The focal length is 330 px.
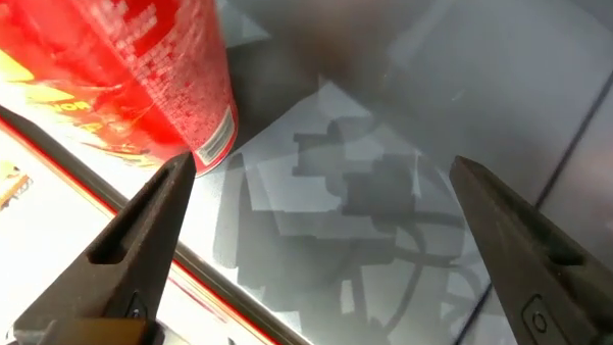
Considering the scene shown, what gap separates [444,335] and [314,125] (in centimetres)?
14.4

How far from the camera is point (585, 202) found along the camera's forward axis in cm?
22.9

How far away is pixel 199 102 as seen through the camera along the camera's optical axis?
0.402 ft

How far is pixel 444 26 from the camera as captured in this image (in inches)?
9.64

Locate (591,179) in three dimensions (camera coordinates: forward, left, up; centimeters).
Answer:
(23.4, -19.6, -0.5)

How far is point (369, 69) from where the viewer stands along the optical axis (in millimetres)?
227

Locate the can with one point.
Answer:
(130,74)

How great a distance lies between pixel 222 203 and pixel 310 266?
0.200 feet

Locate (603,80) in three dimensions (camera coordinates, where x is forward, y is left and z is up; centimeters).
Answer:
(25.4, -22.1, 6.9)

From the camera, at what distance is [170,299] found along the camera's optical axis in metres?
0.179

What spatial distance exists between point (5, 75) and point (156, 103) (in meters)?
0.038

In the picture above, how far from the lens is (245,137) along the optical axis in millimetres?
201

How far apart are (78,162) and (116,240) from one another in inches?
4.98

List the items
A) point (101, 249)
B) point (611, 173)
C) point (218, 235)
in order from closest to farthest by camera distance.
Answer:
1. point (101, 249)
2. point (218, 235)
3. point (611, 173)

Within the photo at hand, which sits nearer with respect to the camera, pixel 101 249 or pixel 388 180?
pixel 101 249

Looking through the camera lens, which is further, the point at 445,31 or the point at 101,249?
the point at 445,31

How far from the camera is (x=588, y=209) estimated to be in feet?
0.747

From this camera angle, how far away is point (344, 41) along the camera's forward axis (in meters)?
0.228
